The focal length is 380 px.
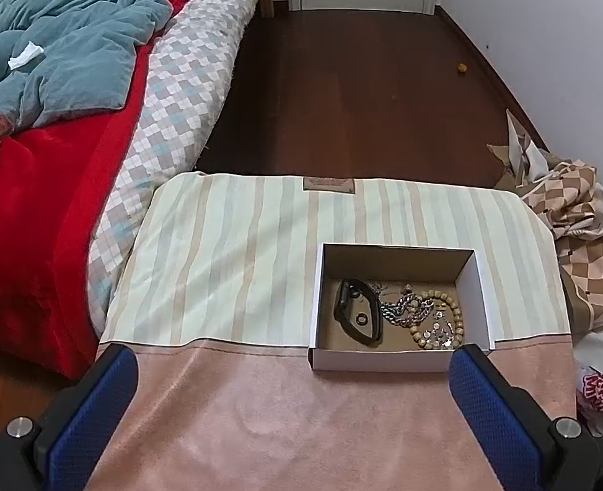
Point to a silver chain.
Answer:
(405, 310)

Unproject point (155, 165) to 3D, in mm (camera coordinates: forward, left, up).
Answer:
(572, 236, 128)

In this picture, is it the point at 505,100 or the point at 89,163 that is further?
the point at 505,100

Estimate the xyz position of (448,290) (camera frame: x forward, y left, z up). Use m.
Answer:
(0.441, -0.181, -0.056)

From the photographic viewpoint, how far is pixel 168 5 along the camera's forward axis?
835 mm

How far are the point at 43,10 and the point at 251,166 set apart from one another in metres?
0.843

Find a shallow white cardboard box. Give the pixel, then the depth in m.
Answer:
[396,360], 0.353 m

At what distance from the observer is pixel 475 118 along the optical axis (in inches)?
54.10

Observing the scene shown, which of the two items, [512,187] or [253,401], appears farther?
[512,187]

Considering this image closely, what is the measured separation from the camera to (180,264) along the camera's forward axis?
1.546ft

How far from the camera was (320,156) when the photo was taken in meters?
1.248

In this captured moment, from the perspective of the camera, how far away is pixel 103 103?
1.970 ft

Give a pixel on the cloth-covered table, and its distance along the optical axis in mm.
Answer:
(288, 465), 335 mm

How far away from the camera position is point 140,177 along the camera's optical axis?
1.782ft

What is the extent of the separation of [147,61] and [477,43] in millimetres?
1642

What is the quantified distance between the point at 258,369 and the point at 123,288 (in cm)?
20.9

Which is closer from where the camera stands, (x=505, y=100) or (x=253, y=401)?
(x=253, y=401)

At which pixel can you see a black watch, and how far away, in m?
(355, 310), 0.434 m

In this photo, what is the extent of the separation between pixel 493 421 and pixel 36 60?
0.939 metres

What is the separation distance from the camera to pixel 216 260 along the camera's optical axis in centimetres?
47.3

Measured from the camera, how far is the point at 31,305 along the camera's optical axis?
1.514 feet
